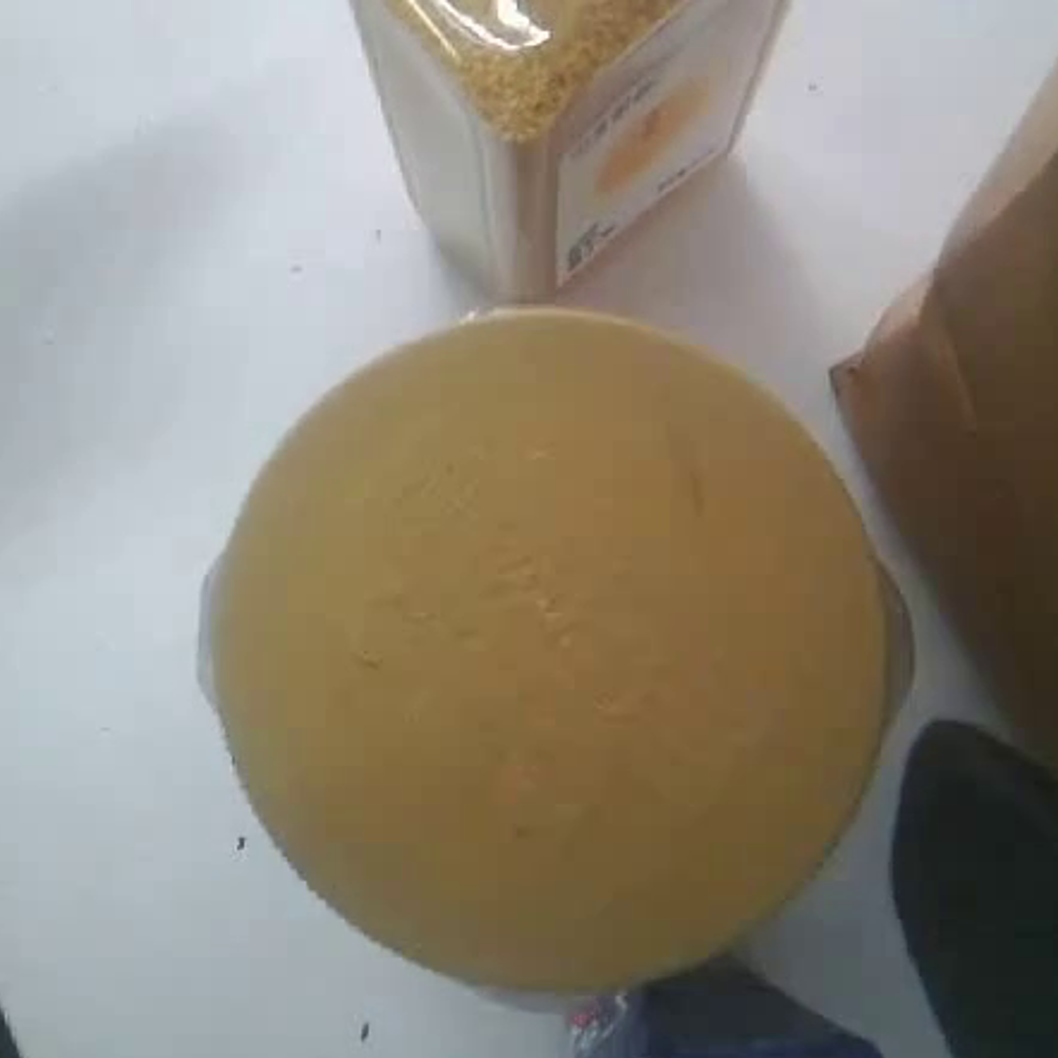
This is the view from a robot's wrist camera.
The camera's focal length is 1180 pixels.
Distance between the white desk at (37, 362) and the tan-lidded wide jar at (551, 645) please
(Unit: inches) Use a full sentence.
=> Measured point to point, the white desk at (37, 362) and the tan-lidded wide jar at (551, 645) are 9.3 inches apart.
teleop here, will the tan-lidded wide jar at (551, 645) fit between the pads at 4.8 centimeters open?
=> No.
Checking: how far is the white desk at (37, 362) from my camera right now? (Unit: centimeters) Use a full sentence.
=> From the lens, the white desk at (37, 362) is about 34.1 centimeters away.
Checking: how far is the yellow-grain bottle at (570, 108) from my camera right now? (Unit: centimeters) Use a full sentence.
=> Relative to the camera, the yellow-grain bottle at (570, 108) sits at a depth of 20.9 centimeters.
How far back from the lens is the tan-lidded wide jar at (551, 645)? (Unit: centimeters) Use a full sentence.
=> The camera sees the tan-lidded wide jar at (551, 645) at a depth of 15.2 centimeters.
